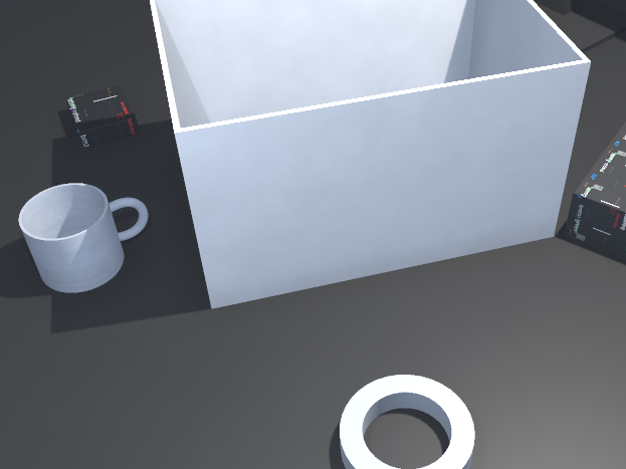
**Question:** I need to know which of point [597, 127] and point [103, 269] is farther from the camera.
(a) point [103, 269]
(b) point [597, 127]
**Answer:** b

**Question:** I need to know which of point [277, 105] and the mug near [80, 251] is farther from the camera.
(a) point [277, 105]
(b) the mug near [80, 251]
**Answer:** a

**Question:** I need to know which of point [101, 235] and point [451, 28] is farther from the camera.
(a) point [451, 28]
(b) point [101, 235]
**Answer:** a

